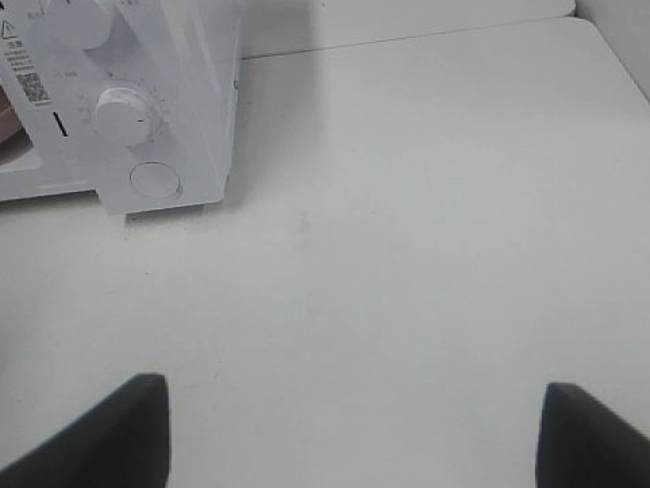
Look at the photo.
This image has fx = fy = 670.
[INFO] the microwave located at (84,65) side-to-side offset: 17 centimetres to the left.
